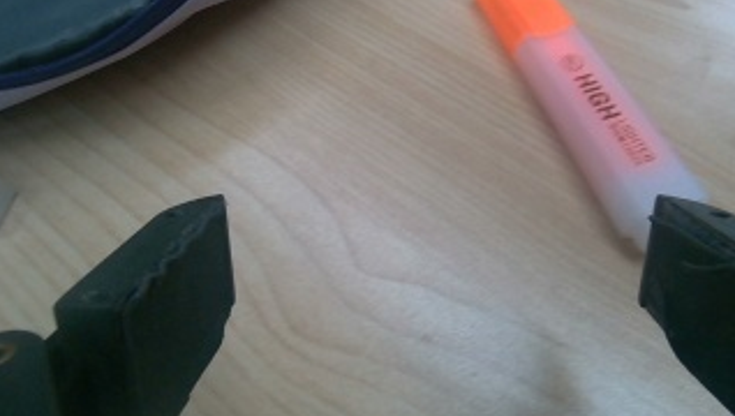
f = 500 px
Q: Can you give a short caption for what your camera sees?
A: Highlighter on a wood-grain surface near gripper fingers
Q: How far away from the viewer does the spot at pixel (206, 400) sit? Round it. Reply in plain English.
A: The camera sees the spot at pixel (206, 400) at a depth of 13 centimeters.
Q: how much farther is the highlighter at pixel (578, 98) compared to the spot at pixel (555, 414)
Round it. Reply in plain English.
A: Relative to the camera, the highlighter at pixel (578, 98) is deeper than the spot at pixel (555, 414) by 3 centimeters.
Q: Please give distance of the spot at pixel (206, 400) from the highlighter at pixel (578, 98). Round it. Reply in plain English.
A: distance from the spot at pixel (206, 400) to the highlighter at pixel (578, 98) is roughly 14 centimeters
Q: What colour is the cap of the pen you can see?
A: Orange
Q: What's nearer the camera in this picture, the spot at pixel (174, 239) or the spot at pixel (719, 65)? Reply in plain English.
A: The spot at pixel (174, 239) and the spot at pixel (719, 65) differ in depth, and the closer of them is the spot at pixel (174, 239).
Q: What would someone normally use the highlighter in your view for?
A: Marking important text
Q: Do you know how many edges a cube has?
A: Twelve
